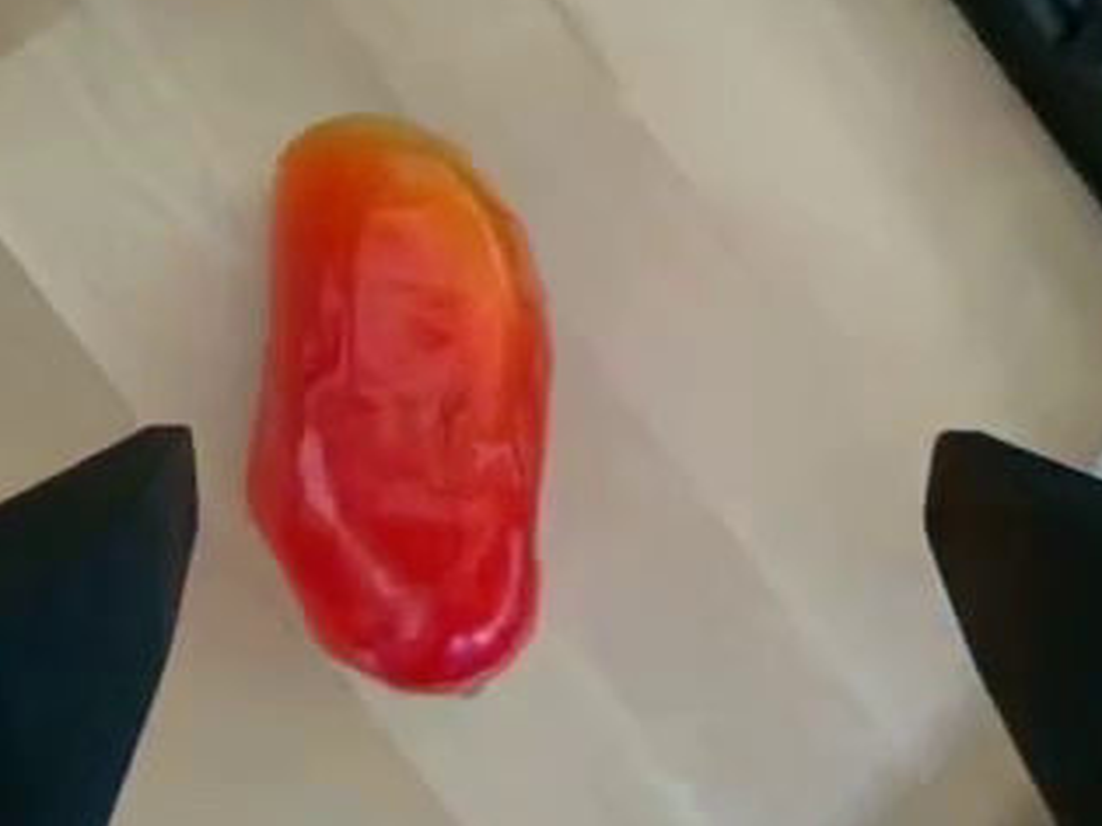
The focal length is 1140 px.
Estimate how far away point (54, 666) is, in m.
0.078
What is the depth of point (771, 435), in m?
0.289
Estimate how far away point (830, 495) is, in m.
0.291
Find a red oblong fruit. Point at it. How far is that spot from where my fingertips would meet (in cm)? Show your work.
Where the fingertips would meet: pixel (577, 483), depth ≈ 10.9 cm
Red oblong fruit: pixel (400, 397), depth ≈ 21.5 cm
Forward = object depth - fingertip depth = 21.5 - 10.9 = 10.6 cm
Right of the fingertips ≈ -2.3 cm
Down from the fingertips ≈ 0.2 cm
Straight-line distance = √(forward² + right² + down²) = √(10.6² + (-2.3)² + 0.2²) = 10.8 cm
